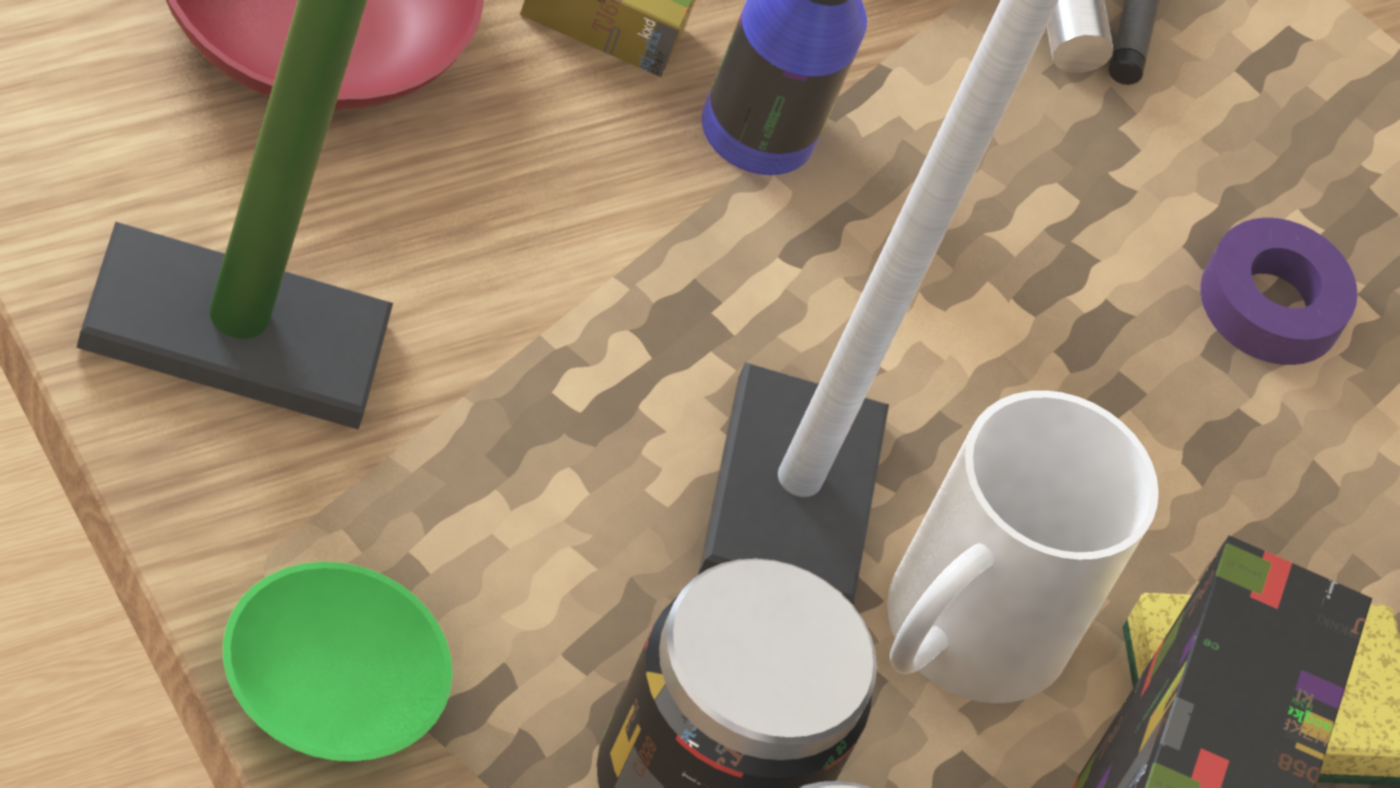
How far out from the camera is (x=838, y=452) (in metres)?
1.873

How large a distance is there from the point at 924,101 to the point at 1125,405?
0.556 ft

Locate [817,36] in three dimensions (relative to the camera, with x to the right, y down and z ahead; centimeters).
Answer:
(4.8, -14.6, 190.1)

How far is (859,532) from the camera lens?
1853 mm

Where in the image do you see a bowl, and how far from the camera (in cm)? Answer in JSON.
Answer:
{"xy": [337, 661], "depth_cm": 176.9}

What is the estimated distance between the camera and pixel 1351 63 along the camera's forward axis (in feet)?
6.864

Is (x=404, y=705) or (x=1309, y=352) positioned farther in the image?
(x=1309, y=352)

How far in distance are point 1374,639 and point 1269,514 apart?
8.3 centimetres

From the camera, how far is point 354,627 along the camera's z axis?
177.9cm

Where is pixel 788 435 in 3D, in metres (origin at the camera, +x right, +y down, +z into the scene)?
(0.036, 0.017, 1.872)

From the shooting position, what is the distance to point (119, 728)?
2457 mm

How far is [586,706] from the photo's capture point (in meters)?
1.791

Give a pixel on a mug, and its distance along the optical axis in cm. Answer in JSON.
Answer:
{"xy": [1002, 583], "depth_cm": 177.7}

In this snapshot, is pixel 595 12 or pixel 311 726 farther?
pixel 595 12

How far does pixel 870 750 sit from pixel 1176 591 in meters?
0.163

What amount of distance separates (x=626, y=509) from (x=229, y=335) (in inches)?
6.77

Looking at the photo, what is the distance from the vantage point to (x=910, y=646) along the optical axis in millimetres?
1772

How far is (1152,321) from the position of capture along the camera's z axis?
6.479 feet

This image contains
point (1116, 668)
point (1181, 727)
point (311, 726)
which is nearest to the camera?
point (1181, 727)
